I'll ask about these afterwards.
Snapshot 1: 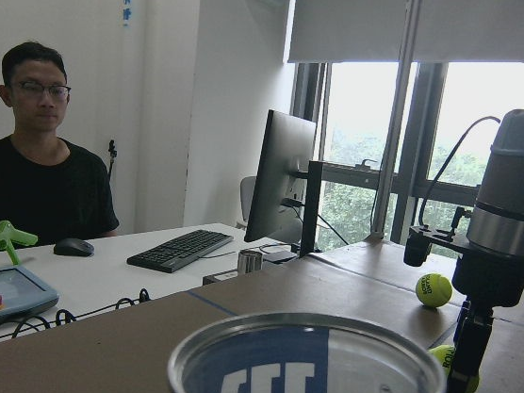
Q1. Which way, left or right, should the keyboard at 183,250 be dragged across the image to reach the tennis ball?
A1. right

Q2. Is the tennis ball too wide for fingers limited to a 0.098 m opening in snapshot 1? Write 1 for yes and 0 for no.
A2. 0

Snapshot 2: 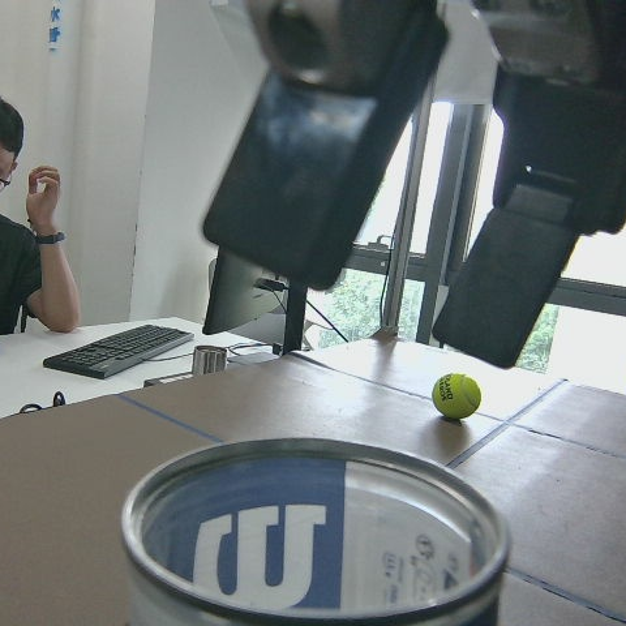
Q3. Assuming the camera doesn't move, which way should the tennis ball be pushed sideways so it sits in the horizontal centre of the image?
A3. left

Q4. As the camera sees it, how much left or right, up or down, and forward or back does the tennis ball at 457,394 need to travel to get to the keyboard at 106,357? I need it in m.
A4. 0.601 m left, 0.021 m up, 0.437 m forward

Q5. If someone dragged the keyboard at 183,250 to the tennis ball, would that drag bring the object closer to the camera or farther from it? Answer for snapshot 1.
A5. closer

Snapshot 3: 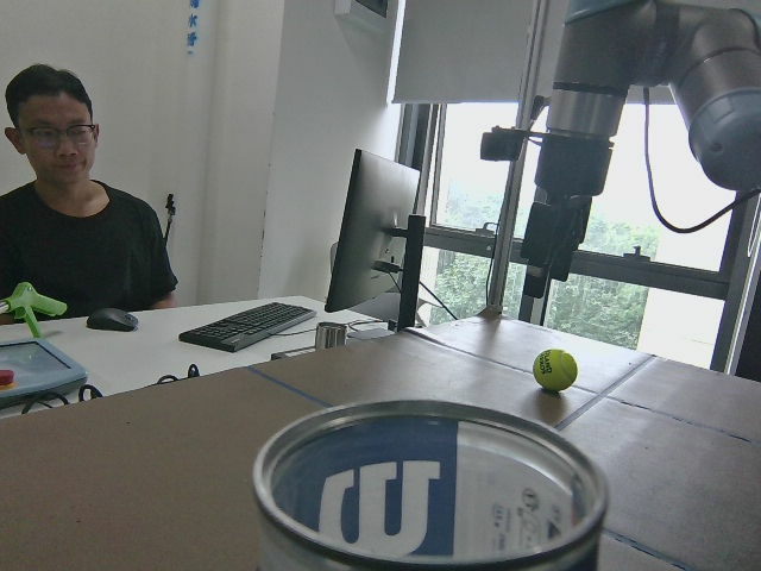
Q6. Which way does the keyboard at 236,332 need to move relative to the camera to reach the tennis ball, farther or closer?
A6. closer

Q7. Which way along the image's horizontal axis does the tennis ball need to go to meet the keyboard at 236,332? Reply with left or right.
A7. left

